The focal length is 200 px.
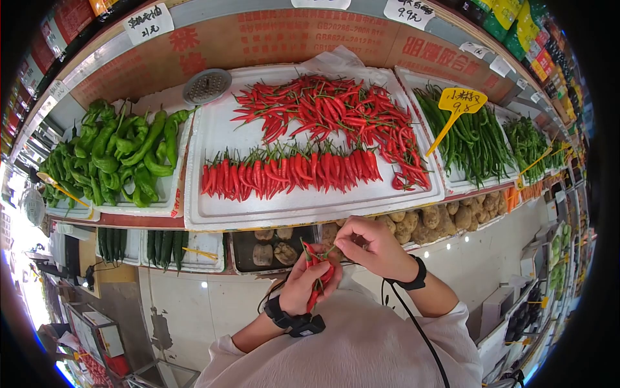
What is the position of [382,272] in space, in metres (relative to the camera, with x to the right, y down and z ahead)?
(0.119, 0.128, 0.246)

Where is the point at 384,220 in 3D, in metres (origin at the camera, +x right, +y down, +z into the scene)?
(0.284, 0.123, 0.611)

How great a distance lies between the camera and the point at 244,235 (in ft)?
2.441

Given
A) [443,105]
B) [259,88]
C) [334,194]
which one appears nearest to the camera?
[443,105]

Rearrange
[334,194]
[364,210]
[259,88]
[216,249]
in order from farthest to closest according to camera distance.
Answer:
[216,249] → [259,88] → [334,194] → [364,210]

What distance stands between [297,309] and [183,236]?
2.026ft

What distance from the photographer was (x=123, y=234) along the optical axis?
62.9 cm

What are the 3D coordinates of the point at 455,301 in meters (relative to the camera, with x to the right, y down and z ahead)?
(0.304, 0.231, 0.241)

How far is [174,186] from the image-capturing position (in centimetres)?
36.9

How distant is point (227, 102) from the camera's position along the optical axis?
0.478 meters

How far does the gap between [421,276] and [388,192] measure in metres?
0.218

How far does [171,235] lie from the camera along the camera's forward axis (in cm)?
62.9

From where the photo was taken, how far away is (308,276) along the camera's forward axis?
273 millimetres

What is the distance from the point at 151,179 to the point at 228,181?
0.660 ft

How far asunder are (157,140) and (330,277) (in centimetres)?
48.3

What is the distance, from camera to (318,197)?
1.351ft

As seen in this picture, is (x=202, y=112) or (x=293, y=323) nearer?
(x=293, y=323)

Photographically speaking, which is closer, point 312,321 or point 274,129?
point 312,321

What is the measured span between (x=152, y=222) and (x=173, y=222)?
0.262ft

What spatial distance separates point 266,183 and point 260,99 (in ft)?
0.742

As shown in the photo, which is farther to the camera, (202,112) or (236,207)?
(202,112)

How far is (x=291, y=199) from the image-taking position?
0.407 metres

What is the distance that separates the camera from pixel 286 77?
1.711 ft
